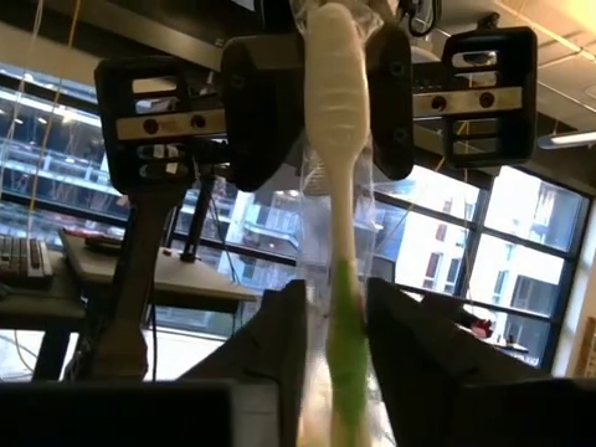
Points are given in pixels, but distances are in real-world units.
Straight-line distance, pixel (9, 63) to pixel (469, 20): 3.33 meters.
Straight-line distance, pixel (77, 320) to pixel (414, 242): 3.51 meters.
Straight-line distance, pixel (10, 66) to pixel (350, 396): 3.54 meters.
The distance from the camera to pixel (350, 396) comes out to 0.10 meters.
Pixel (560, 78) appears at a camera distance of 3.36 meters.
